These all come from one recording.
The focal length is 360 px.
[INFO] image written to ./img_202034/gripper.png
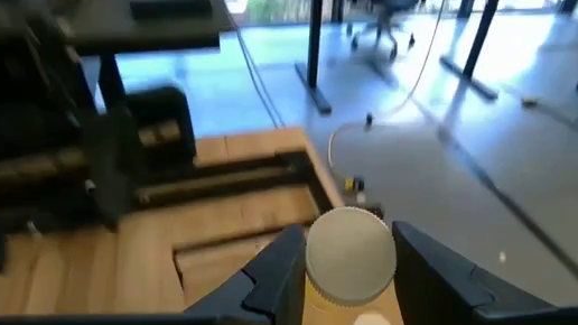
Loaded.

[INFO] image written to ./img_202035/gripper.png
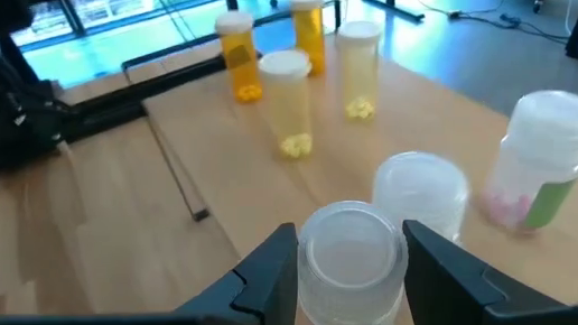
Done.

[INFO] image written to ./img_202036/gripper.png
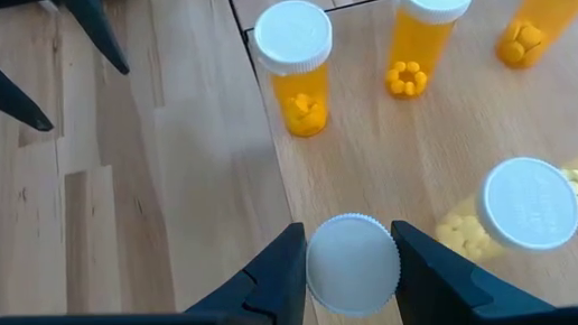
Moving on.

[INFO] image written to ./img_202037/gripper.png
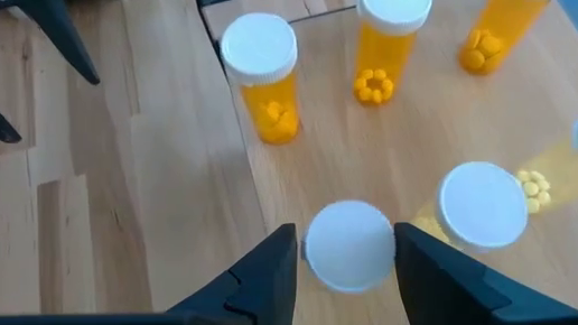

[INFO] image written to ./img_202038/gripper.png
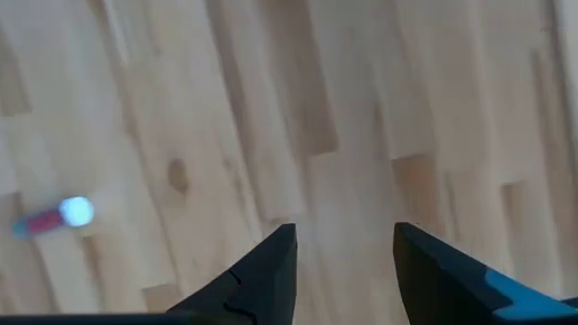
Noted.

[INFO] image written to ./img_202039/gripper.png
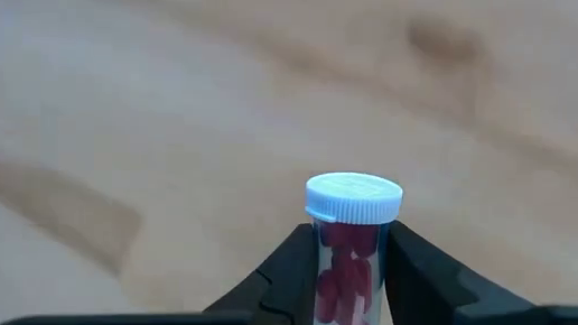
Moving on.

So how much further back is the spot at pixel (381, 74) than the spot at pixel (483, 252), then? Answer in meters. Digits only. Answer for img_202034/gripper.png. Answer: 1.42
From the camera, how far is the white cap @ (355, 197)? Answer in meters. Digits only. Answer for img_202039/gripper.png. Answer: 0.09
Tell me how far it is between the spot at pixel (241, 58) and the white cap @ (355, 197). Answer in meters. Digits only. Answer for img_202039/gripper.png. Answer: 0.10
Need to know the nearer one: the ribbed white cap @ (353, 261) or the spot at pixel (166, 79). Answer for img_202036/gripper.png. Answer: ribbed white cap @ (353, 261)
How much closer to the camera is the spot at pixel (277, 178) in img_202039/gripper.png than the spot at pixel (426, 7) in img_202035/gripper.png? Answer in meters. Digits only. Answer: 2.78
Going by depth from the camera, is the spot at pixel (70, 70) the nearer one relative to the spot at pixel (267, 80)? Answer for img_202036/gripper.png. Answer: No.
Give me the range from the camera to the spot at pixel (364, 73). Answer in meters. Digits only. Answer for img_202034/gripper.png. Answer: 3.01
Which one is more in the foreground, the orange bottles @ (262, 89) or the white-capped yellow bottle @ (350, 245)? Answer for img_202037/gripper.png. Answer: white-capped yellow bottle
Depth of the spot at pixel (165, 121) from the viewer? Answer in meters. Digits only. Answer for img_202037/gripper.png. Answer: 0.36
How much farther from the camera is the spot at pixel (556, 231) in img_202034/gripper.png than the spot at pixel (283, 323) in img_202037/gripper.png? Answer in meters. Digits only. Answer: 1.59
